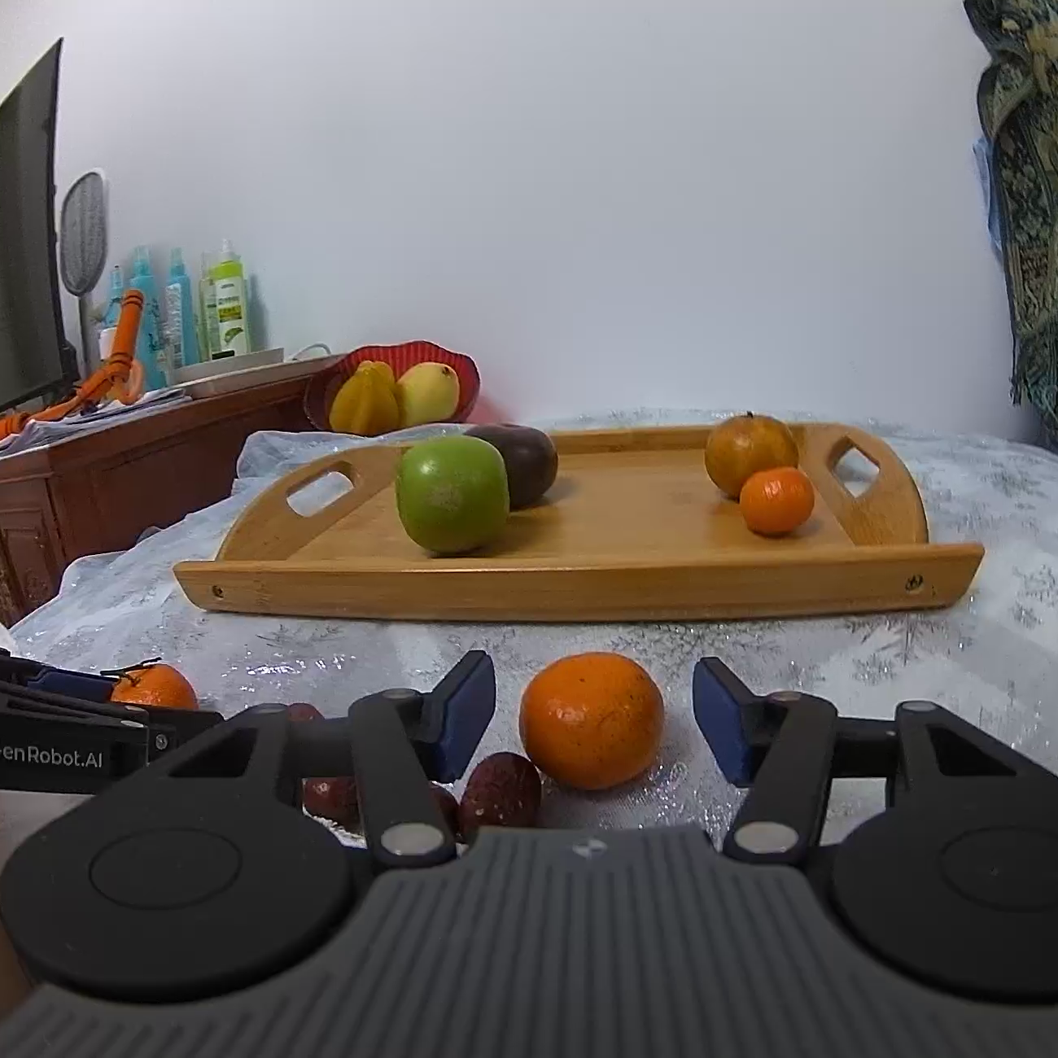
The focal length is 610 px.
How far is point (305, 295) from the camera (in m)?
0.83
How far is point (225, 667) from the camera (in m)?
0.23
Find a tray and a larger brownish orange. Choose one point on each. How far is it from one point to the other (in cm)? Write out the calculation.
Tray: at (632, 534), depth ≈ 30.6 cm
Larger brownish orange: at (592, 710), depth ≈ 14.8 cm
Difference across the image ≈ 4.6 cm
Depth difference = 30.6 - 14.8 = 15.8 cm
Total distance = sqrt(difference across the image^2 + depth difference^2) = sqrt(4.6^2 + 15.8^2) = 16.5 cm
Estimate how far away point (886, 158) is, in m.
0.60
